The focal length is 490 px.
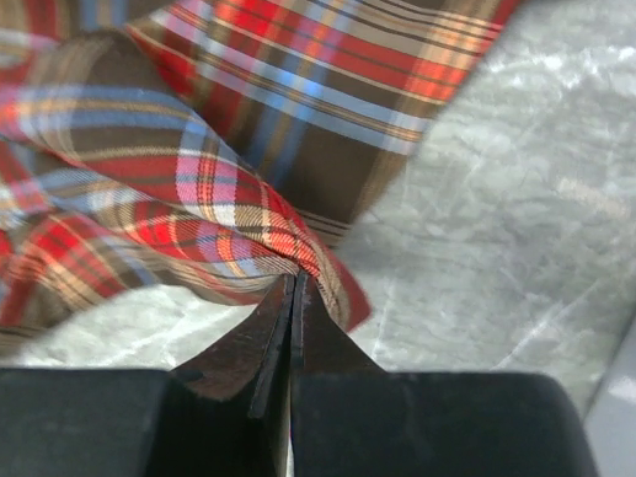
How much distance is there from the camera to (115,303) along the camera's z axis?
278 mm

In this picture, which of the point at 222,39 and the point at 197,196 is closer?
the point at 197,196

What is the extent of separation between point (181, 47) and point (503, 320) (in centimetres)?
22.5

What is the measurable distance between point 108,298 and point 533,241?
236mm

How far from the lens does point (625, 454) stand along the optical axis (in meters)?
0.247

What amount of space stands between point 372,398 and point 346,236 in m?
0.231

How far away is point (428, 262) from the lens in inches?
10.39

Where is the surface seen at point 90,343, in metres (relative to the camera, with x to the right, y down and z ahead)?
(-0.134, 0.062, 0.284)

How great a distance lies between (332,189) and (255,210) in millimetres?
75

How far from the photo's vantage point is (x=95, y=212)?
0.786 ft

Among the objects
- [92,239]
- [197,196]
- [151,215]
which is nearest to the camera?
[197,196]

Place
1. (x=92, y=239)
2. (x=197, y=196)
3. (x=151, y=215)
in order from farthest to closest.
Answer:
(x=92, y=239)
(x=151, y=215)
(x=197, y=196)

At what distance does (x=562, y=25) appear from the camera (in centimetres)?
23.6

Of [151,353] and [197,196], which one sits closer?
[197,196]

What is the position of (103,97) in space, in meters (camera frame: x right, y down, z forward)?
(-0.093, -0.061, 0.207)

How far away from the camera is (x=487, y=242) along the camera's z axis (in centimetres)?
26.0

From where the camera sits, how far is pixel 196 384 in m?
0.070

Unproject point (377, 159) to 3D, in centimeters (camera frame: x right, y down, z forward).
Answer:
(3.1, -4.1, 25.1)

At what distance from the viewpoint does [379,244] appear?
0.864ft

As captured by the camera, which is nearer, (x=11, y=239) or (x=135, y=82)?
(x=135, y=82)

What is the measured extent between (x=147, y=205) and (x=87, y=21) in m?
0.107

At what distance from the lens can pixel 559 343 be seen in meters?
0.270

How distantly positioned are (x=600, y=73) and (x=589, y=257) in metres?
0.095
